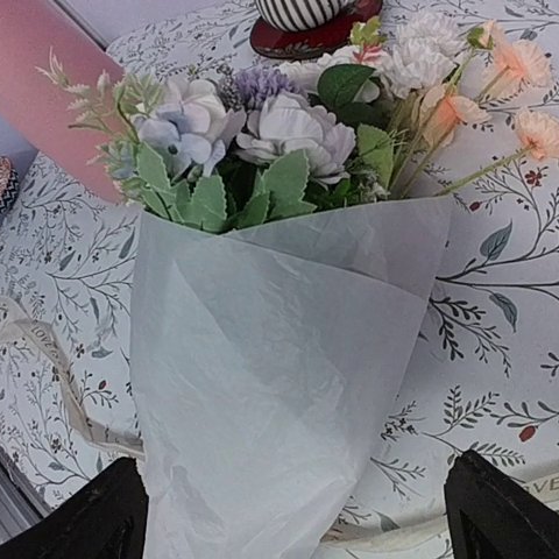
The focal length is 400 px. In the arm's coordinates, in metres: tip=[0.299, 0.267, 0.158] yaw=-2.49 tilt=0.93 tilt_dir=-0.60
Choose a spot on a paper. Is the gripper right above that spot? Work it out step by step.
Paper: at (274, 331)
Spot straight below the gripper: (392, 454)
Offset right in the picture: about -0.036 m
Offset up in the picture: about 0.063 m
Picture right, in the arm's axes = (cos(yaw), sin(yaw)) = (cos(-2.49), sin(-2.49)) = (-0.795, -0.606)
Picture up, in the arm's axes = (-sin(yaw), cos(yaw)) = (0.606, -0.795)
Move = offset right * picture right + offset up * picture up = -0.036 * (-0.795, -0.606) + 0.063 * (0.606, -0.795) = (0.067, -0.028) m
Goal = tip + move = (0.299, 0.267) + (0.067, -0.028) = (0.366, 0.239) m
Length of the move = sqrt(0.067^2 + (-0.028)^2) = 0.073 m
Lined up (within 0.02 m)? 0.073 >= 0.02, so no
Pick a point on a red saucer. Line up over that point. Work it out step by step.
Red saucer: at (269, 41)
Spot straight below the gripper: (392, 454)
Offset right in the picture: about -0.072 m
Offset up in the picture: about 0.412 m
Picture right, in the arm's axes = (cos(yaw), sin(yaw)) = (cos(-2.49), sin(-2.49)) = (-0.795, -0.606)
Picture up, in the arm's axes = (-sin(yaw), cos(yaw)) = (0.606, -0.795)
Move = offset right * picture right + offset up * picture up = -0.072 * (-0.795, -0.606) + 0.412 * (0.606, -0.795) = (0.307, -0.284) m
Goal = tip + move = (0.299, 0.267) + (0.307, -0.284) = (0.606, -0.017) m
Length of the move = sqrt(0.307^2 + (-0.284)^2) = 0.418 m
Lined up before the move (within 0.02 m)? 0.418 >= 0.02, so no
